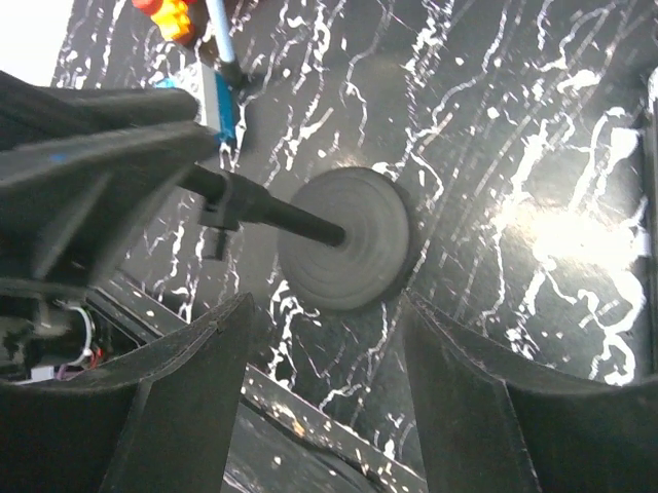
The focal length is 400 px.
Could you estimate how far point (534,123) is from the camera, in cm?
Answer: 26.6 cm
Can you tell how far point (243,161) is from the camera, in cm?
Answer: 38.3 cm
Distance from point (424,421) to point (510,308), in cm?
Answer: 17.4 cm
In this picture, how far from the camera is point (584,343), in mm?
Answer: 242 mm
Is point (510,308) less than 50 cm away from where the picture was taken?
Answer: yes
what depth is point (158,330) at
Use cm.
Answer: 43.0 cm
